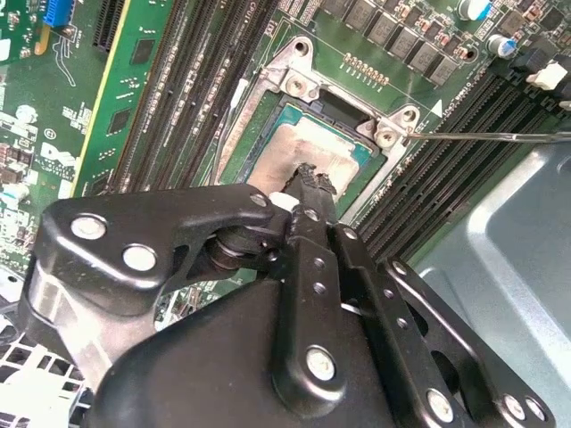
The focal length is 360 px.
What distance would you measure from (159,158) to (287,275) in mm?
107

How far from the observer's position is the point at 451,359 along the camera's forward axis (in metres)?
0.097

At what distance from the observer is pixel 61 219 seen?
6.6cm

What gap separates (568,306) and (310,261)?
0.363 feet

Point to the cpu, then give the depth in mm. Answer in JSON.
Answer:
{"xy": [298, 148], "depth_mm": 158}

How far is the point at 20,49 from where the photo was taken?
121mm

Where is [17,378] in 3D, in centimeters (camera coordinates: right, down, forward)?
(-17.1, 10.7, 22.5)

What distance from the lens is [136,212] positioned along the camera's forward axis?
79 millimetres

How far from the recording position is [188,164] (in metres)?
0.168

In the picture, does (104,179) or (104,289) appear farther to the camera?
(104,179)

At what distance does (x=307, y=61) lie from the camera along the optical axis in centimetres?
14.3

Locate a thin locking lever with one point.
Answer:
(492,136)

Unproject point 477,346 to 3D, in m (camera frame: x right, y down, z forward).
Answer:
(0.054, 0.037, 0.097)

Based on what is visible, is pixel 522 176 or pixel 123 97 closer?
pixel 123 97

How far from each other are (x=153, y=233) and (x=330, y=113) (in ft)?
0.347

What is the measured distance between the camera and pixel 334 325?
0.073 metres

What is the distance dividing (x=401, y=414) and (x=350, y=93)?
124 mm

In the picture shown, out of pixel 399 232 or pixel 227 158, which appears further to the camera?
pixel 399 232

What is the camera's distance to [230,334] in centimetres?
6.6
